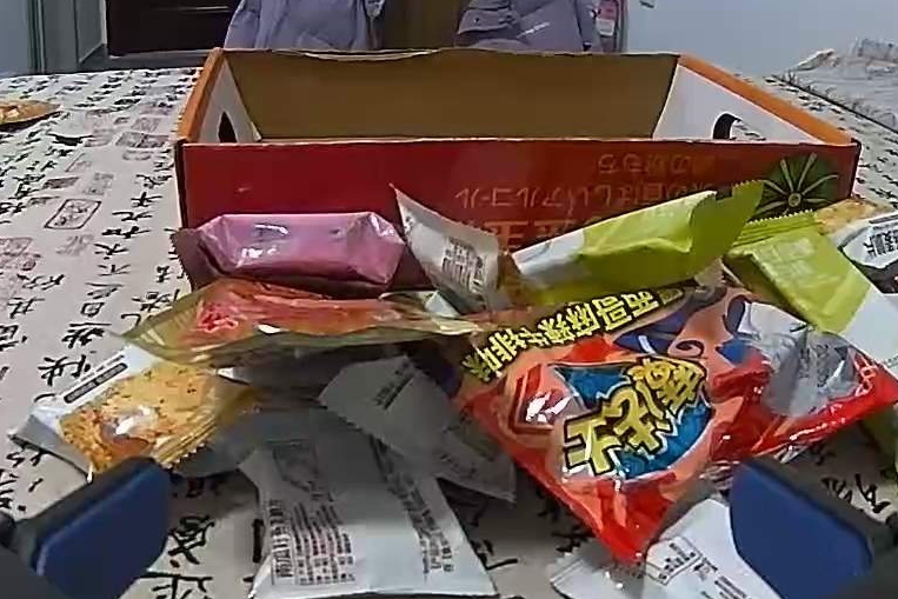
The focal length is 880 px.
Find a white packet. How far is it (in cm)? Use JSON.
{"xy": [391, 401], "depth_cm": 25.2}
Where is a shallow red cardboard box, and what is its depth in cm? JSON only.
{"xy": [521, 147], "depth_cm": 36.9}
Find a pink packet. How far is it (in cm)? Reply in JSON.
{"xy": [280, 247], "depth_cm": 31.2}
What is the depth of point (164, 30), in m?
4.684
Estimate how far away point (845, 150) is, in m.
0.404
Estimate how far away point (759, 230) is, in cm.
35.8
